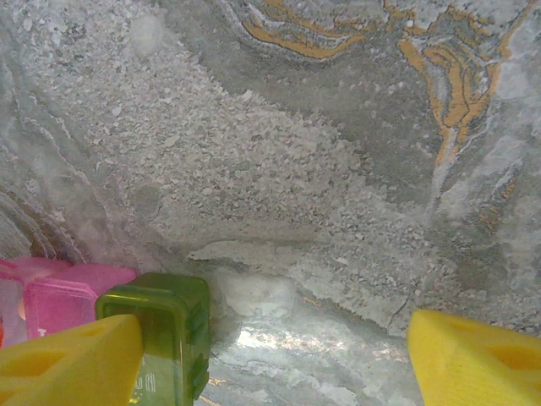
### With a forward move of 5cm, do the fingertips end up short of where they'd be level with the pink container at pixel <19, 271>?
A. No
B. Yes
A

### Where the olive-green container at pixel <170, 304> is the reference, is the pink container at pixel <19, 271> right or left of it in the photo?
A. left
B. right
A

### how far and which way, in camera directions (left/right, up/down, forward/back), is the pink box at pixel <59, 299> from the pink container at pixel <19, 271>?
1.9cm to the right, 0.7cm down, 0.9cm back.

